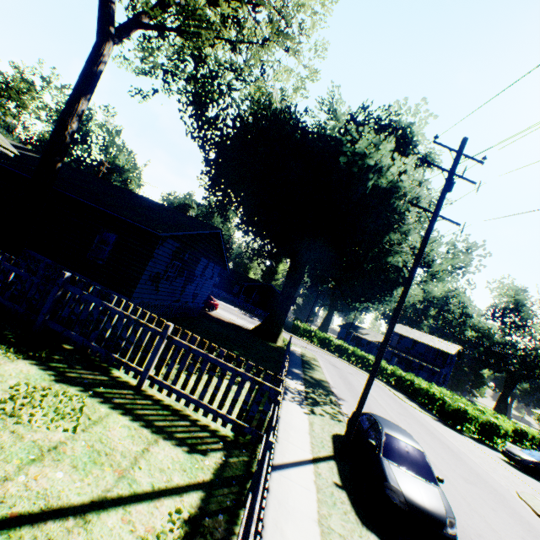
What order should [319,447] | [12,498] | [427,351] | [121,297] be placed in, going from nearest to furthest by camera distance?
[12,498] < [319,447] < [121,297] < [427,351]

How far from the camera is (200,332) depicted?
57.5ft

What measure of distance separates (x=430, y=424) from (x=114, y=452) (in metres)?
23.7

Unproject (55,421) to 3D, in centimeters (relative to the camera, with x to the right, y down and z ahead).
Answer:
(-407, 287, 512)

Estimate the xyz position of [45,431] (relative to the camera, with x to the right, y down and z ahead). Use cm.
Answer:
(-400, 288, 482)

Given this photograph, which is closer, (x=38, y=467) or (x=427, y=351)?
(x=38, y=467)

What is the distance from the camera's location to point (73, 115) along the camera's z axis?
11.0m

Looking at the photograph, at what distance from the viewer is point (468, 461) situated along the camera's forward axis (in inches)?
605

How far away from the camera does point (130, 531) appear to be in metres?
3.80

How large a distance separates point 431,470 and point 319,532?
14.1 ft

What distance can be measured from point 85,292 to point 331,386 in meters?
15.6

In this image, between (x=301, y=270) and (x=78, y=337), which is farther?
(x=301, y=270)

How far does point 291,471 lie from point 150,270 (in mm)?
10465

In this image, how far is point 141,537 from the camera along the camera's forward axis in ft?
12.4

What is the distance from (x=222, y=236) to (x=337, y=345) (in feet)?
102

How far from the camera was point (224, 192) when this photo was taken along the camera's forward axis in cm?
2738

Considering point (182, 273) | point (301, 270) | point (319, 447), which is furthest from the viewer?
point (301, 270)

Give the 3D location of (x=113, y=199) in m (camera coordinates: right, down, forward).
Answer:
(-8.36, -3.77, 14.43)

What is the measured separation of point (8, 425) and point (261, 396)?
510 centimetres

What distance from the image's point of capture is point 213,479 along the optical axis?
5445 mm

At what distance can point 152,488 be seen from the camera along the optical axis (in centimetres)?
464

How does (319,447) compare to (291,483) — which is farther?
(319,447)

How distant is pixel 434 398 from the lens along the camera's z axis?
27.4 m
